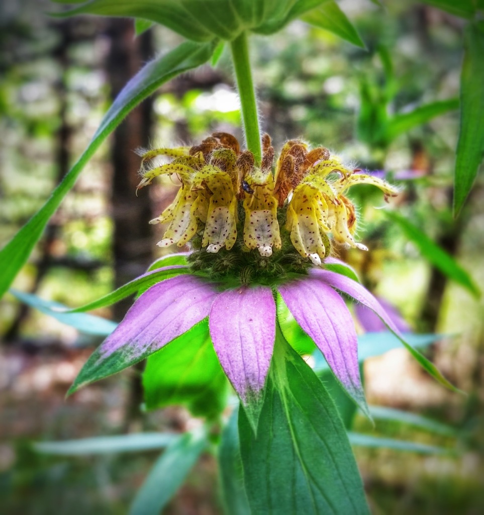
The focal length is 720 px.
1. What is the distance between the camera and the lavender petal seen at (327, 329) in metres? Round it.
0.09 m
